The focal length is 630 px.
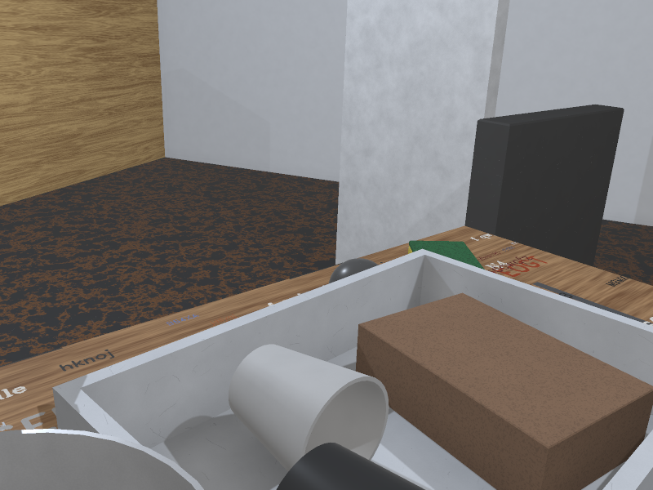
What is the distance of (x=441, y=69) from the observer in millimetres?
1877

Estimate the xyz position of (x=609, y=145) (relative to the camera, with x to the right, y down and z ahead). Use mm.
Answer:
(783, -275, 1735)

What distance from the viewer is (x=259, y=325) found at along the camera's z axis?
510 millimetres

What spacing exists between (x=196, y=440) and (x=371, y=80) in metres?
1.784

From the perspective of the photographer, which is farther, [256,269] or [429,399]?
[256,269]

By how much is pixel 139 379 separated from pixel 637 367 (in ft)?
1.319

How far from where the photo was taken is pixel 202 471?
1.449 feet

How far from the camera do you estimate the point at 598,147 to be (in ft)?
5.559

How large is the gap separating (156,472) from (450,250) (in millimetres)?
552

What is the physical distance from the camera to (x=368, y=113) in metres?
2.138

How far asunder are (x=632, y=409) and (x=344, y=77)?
1.884m

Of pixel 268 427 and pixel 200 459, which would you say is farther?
pixel 200 459

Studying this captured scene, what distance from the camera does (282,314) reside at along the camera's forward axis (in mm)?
526

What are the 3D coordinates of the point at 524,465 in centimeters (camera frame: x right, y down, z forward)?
(12.9, 14.4, 41.0)

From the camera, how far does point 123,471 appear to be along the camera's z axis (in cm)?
30.1

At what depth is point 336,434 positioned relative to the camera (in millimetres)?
460

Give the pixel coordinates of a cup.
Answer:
(297, 398)

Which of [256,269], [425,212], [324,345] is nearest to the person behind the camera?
[324,345]

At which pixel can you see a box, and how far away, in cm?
(505,394), 44.4 cm
